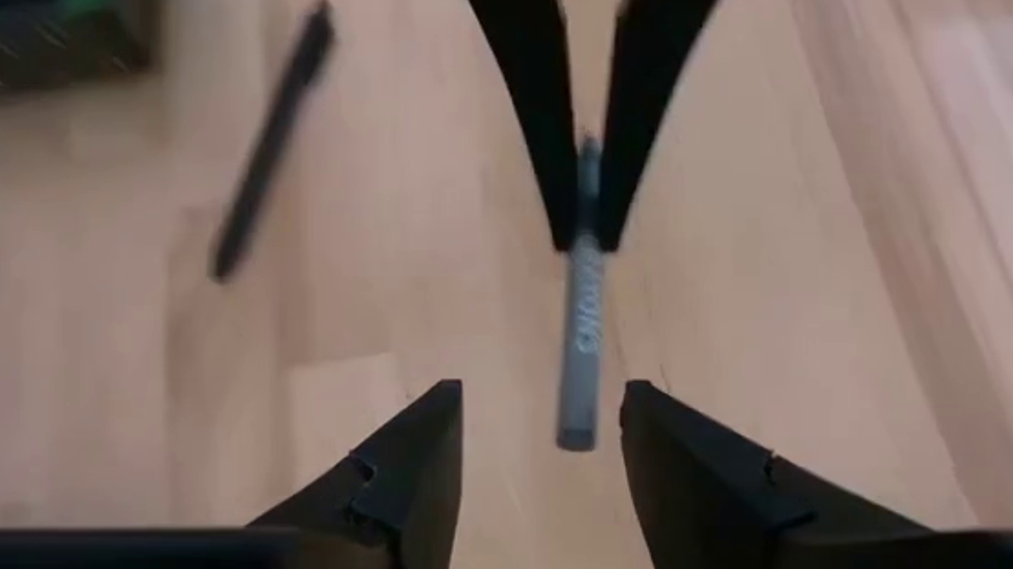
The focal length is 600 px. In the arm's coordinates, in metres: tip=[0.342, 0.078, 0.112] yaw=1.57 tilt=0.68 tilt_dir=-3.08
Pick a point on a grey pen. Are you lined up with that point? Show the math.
Grey pen: pixel (584, 282)
Spot straight below the gripper: (549, 408)
Error right in the picture ≈ 0.008 m
Error up in the picture ≈ 0.028 m
Picture right, in the arm's axes = (cos(yaw), sin(yaw)) = (cos(1.57), sin(1.57)) = (0.001, 1.000)
Picture up, in the arm's axes = (-sin(yaw), cos(yaw)) = (-1.000, 0.001)
Move = error right * picture right + error up * picture up = 0.008 * (0.001, 1.000) + 0.028 * (-1.000, 0.001) = (-0.028, 0.008) m
Target = tip + move = (0.342, 0.078) + (-0.028, 0.008) = (0.314, 0.086) m
Distance to move = sqrt((-0.028)^2 + 0.008^2) = 0.029 m
Lined up (within 0.02 m)? 0.029 >= 0.02, so no
